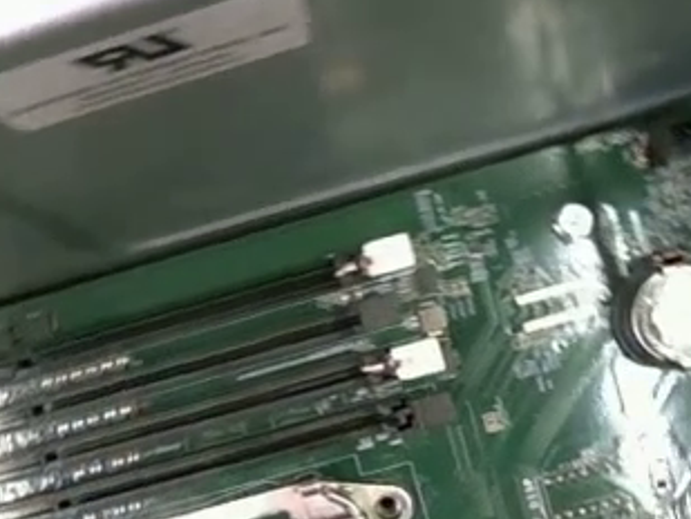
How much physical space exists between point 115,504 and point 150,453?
0.044ft

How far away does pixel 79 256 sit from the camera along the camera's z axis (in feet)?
0.557

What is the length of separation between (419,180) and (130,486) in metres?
0.088

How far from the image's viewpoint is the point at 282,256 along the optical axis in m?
0.185

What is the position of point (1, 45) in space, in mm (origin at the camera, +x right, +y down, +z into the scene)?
(-27, -17, 69)

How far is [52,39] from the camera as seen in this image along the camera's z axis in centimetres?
7.1

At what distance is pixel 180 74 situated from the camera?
0.288 ft

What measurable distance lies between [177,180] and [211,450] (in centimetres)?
6.9

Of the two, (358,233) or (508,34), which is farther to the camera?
(358,233)

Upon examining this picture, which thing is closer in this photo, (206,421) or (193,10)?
(193,10)

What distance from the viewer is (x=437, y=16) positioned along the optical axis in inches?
3.76

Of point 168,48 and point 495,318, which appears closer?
point 168,48

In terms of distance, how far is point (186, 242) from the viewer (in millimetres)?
177

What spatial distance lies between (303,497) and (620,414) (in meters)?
0.068

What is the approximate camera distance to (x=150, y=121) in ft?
0.328

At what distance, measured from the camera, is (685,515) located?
18.5cm

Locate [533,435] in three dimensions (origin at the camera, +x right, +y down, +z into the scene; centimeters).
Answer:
(3.9, 3.7, 18.6)

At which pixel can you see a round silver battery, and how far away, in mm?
(678,312), 183 mm
